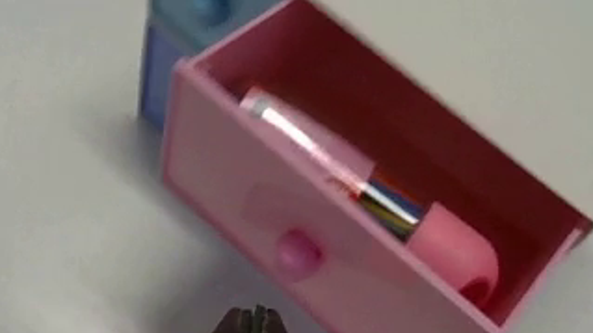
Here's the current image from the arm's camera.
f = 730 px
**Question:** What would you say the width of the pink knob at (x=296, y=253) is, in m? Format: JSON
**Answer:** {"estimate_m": 0.018}

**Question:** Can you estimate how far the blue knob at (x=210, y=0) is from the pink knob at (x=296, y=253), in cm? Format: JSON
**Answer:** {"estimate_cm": 12.9}

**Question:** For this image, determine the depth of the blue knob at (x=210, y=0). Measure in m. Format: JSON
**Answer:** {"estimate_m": 0.325}

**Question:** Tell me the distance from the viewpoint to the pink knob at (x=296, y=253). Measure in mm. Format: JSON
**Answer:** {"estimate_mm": 274}

